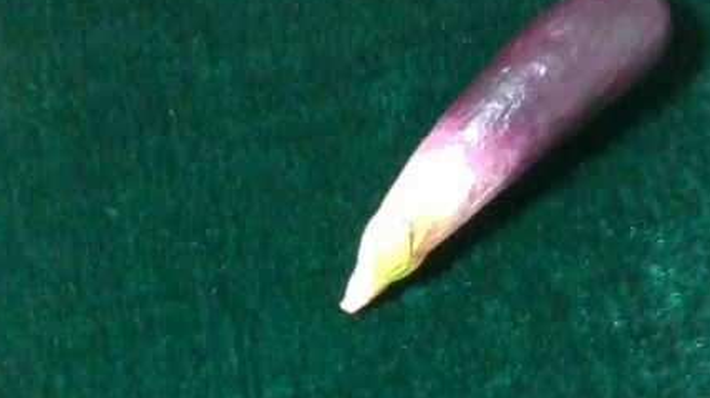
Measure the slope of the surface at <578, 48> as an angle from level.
roughly 8°
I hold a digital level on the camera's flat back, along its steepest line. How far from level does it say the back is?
roughly 14°
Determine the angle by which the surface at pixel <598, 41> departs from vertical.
roughly 75°
